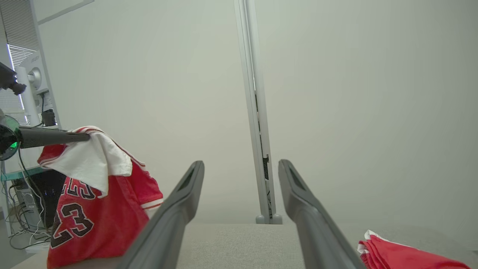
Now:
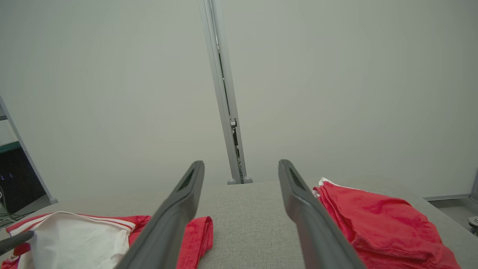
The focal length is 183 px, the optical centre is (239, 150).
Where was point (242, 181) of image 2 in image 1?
[271, 218]
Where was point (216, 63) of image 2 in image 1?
[252, 101]
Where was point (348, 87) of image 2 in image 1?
[387, 128]
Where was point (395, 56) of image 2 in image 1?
[437, 98]
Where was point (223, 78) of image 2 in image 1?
[257, 115]
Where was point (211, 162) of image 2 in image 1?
[241, 194]
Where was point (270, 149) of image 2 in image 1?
hidden
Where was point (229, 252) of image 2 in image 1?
out of view
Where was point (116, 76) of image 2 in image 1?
[161, 110]
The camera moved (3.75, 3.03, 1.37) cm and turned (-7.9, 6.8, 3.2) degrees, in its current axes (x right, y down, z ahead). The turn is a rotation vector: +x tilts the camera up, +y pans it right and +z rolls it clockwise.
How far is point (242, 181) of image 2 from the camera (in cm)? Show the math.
Same point in image 1: (271, 218)
Lens distortion: small
With the camera's turn undone = (271, 218) rotated by (7.9, -6.8, -3.2) degrees = (251, 189)
Shift in x = 251 - 242 = 9 px, too small to triangulate
Depth: about 82.6 cm
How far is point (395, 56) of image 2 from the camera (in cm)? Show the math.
Same point in image 1: (437, 98)
Lens distortion: too large to triangulate
Depth: about 59.7 cm
